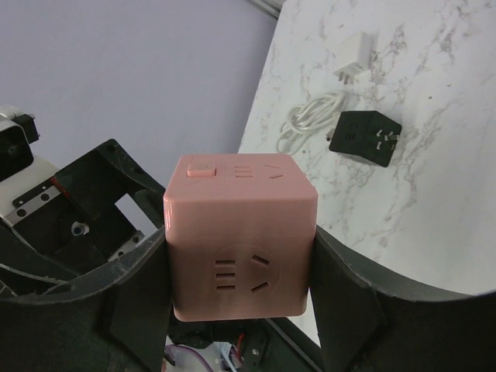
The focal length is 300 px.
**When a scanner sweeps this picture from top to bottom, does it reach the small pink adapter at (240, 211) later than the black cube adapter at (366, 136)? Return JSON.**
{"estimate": "yes"}

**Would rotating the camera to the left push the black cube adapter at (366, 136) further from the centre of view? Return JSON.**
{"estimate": "yes"}

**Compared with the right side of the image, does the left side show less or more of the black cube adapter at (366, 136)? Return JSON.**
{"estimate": "less"}

